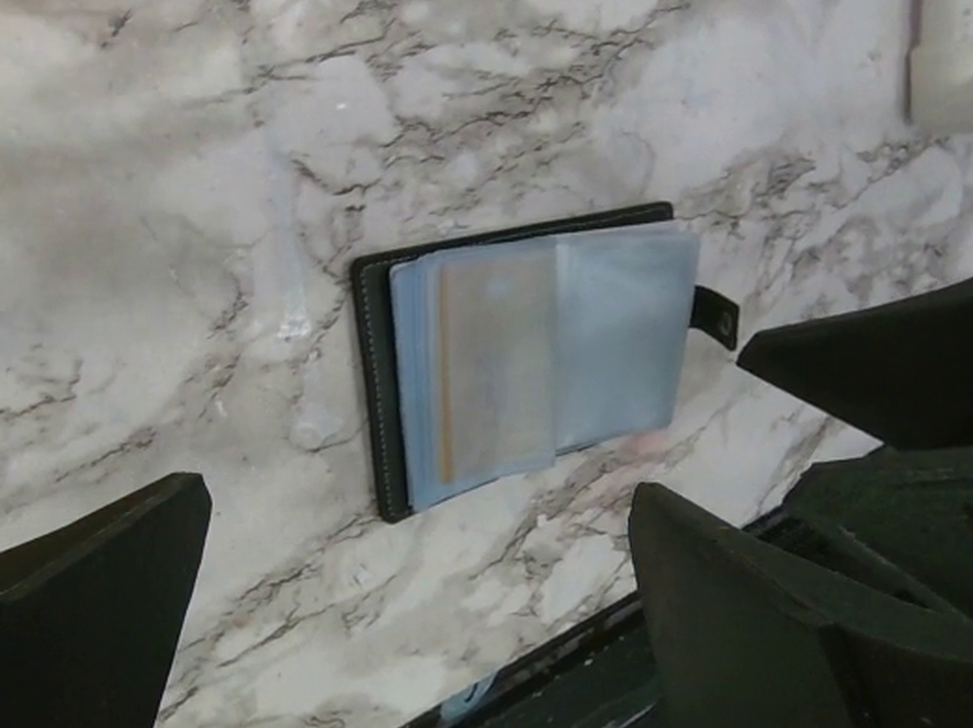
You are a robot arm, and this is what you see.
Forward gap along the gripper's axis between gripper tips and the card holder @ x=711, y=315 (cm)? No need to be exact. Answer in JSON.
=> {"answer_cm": 15}
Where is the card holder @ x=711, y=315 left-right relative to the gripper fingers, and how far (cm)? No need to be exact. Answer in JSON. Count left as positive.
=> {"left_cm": -12}
